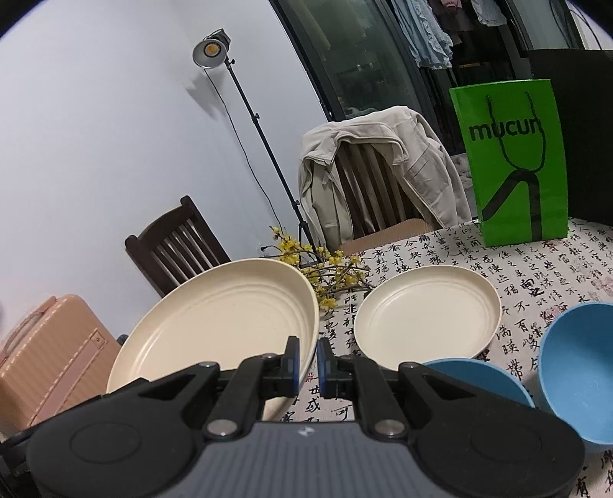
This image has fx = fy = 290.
estimated 3D distance, the stand seen at (255, 119) to the beige jacket seen at (426, 162) (cm):
99.8
deeper object, the green bag seen at (510, 161) vs the spot at pixel (185, 312):
green bag seen at (510, 161)
Euclidean distance the spot at pixel (436, 130) to the spot at pixel (459, 441) (cm):
201.8
the spot at pixel (243, 185) distance from lens (cm):
165.6
depth of the beige jacket seen at (426, 162) (cm):
96.0
camera range to the stand seen at (255, 119) (cm):
142.8
